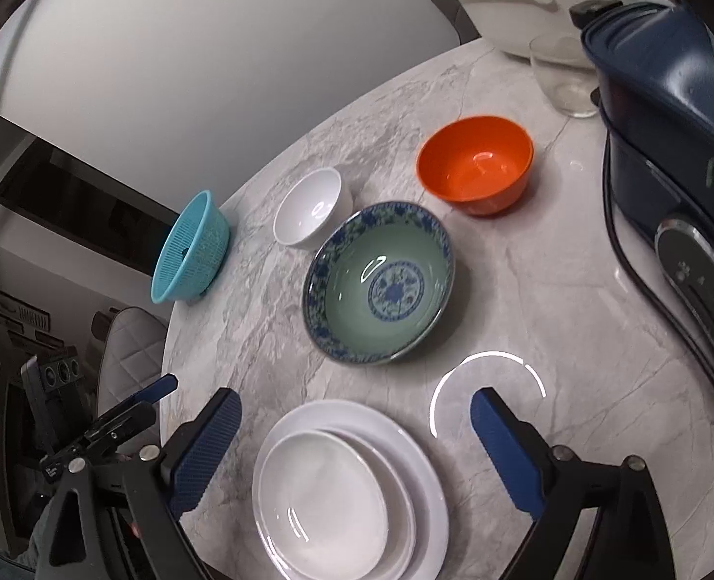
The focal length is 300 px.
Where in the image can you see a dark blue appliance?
(672, 139)

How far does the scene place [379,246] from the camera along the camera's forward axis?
0.297m

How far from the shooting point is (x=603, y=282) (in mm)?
176

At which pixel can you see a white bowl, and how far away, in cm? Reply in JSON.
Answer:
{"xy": [310, 208], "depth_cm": 40.2}

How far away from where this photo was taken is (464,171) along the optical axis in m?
0.276

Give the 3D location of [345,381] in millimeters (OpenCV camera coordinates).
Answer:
(-12, 90, 287)

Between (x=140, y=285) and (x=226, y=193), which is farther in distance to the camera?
(x=140, y=285)

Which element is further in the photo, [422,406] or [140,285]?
[140,285]

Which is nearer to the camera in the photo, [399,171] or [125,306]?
[399,171]

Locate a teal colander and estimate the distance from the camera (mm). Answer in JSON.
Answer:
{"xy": [193, 247], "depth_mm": 462}

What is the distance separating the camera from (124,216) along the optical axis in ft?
8.597

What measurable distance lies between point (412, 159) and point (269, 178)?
1.159 feet

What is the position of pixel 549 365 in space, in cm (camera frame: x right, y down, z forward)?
(14.3, 5.4, 18.4)

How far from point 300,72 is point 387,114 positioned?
0.571 metres

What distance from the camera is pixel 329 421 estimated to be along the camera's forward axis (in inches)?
9.99

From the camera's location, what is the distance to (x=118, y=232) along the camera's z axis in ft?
8.820

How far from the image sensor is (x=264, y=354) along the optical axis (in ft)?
1.236

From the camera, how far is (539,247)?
220 millimetres

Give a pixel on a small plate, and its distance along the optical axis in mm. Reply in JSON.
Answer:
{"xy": [325, 501], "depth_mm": 243}

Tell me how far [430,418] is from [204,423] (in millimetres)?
189

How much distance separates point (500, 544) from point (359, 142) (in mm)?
525

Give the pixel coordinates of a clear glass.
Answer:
[564, 76]

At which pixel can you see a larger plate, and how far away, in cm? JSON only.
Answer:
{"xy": [427, 482], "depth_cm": 18.3}
